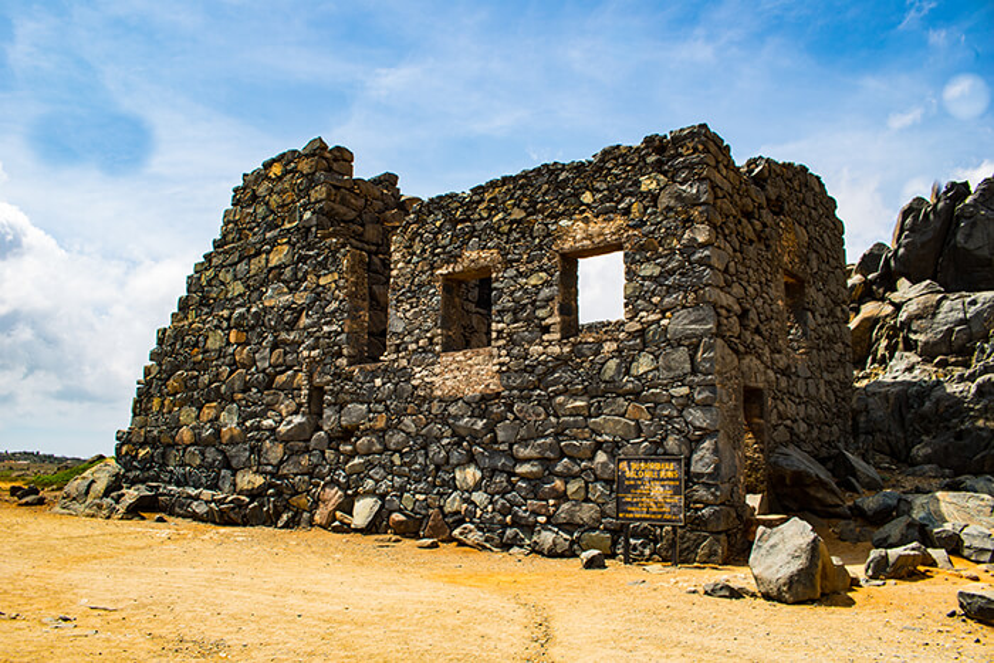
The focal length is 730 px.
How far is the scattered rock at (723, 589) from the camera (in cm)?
542.2
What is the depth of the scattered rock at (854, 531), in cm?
766.0
